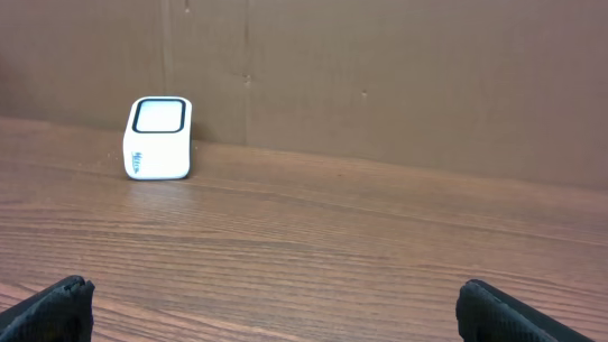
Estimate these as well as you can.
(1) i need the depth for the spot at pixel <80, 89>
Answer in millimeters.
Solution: It's about 651 mm away.
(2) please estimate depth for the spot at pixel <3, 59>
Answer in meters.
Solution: It's roughly 0.649 m from the lens.
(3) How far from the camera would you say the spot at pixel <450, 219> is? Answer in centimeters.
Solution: Looks like 48.7 cm.
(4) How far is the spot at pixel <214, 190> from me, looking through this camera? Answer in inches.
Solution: Depth: 19.7 in.
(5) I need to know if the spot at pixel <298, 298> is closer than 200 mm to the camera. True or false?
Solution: False.
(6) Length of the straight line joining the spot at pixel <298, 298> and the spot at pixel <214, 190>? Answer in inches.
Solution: Just about 8.7 in.
